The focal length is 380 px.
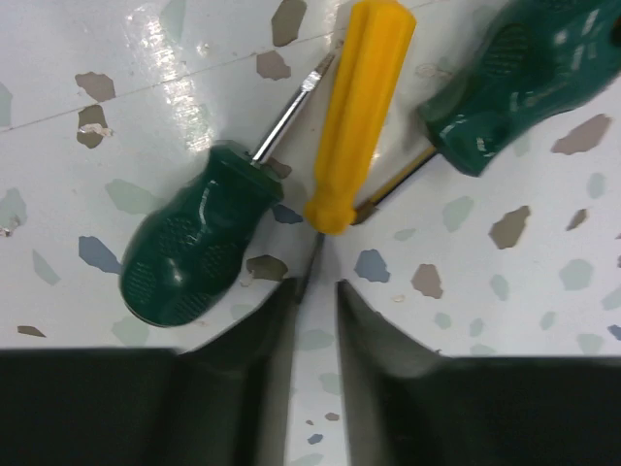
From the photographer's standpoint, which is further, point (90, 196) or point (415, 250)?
point (415, 250)

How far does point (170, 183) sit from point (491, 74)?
10.2 centimetres

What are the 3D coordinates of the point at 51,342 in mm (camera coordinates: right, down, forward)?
(-111, 43, 157)

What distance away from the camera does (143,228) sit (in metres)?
0.110

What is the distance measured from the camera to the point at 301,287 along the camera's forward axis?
0.156 m

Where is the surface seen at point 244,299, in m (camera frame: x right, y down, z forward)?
(-0.030, 0.025, 0.156)

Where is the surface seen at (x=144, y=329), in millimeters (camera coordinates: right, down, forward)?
(-73, 38, 158)

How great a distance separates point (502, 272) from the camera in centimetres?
16.3

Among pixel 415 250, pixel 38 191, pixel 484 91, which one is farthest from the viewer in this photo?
pixel 415 250

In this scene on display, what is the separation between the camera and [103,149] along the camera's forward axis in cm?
11.9

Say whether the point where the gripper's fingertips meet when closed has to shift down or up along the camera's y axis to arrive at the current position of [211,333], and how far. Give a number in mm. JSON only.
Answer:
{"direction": "down", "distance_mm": 23}

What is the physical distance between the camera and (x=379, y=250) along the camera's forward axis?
15.1 centimetres

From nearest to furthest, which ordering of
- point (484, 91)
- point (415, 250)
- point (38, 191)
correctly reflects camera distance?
point (484, 91)
point (38, 191)
point (415, 250)

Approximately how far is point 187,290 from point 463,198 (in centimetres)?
10.2

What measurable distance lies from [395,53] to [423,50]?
0.073 feet

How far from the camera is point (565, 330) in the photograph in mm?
187

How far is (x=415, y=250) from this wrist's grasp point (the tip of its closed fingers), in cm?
4.3

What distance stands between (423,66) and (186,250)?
0.296 ft

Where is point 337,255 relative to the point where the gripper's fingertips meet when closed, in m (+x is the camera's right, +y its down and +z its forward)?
(0.009, -0.011, 0.000)

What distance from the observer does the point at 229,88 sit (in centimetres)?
11.4

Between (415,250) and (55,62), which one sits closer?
(55,62)

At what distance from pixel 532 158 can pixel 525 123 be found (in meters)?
0.043

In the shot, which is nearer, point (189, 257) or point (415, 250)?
point (189, 257)

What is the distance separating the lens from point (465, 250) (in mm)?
155

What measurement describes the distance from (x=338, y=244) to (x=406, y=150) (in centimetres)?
4.2

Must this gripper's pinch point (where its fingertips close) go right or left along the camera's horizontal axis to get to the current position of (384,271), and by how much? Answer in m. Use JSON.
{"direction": "right", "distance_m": 0.029}

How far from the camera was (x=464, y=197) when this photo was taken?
0.142 metres
